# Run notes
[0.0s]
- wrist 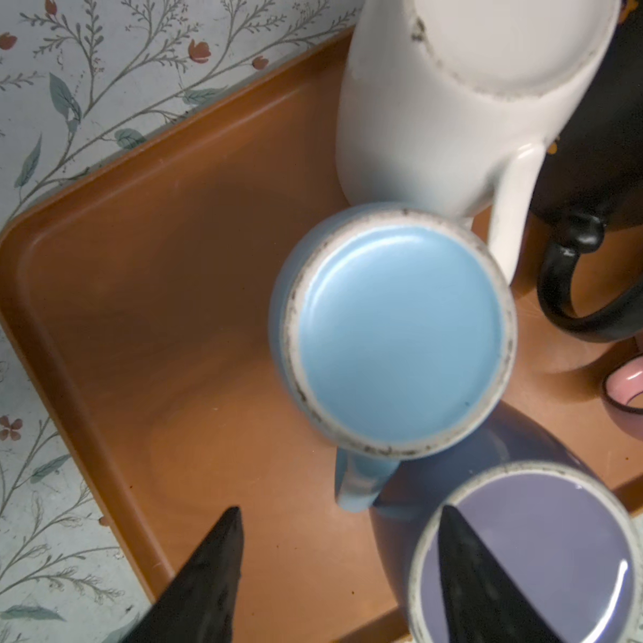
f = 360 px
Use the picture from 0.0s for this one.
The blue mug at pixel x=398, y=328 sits 2.0 in from the gripper's fingertips.
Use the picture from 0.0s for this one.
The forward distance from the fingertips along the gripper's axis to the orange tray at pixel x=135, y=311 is 4.3 in.
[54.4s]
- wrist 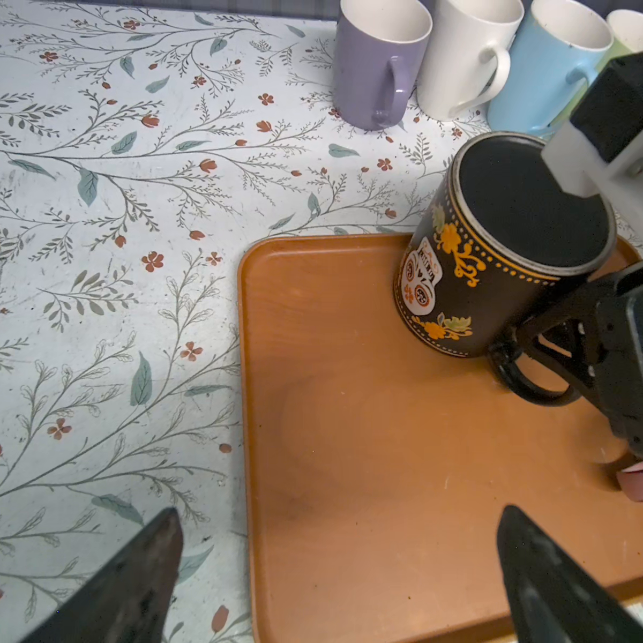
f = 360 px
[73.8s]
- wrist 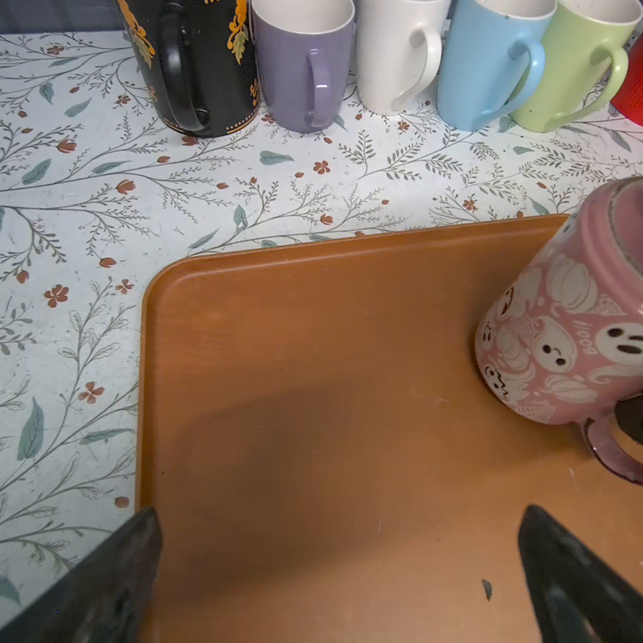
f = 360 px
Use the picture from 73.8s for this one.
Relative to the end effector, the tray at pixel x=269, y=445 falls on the left.
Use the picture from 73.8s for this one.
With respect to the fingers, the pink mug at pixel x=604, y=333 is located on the right.
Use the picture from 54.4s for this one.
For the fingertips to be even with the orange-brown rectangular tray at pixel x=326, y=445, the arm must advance 4.7 in.
